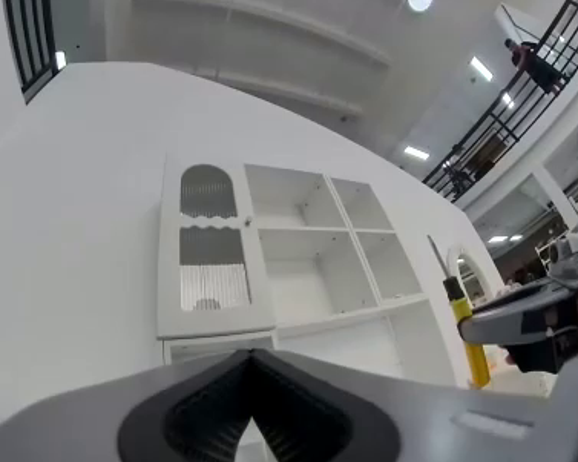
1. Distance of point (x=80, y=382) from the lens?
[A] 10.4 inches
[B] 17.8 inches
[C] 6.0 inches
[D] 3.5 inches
B
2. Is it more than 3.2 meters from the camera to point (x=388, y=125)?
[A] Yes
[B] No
A
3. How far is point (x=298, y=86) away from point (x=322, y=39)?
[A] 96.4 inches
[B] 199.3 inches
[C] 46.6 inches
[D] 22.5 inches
C
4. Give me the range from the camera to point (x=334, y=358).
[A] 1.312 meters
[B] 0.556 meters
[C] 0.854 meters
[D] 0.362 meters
C
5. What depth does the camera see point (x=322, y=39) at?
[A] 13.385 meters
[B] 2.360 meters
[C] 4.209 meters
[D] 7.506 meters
C
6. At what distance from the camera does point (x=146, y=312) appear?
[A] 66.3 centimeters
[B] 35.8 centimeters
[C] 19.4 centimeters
A
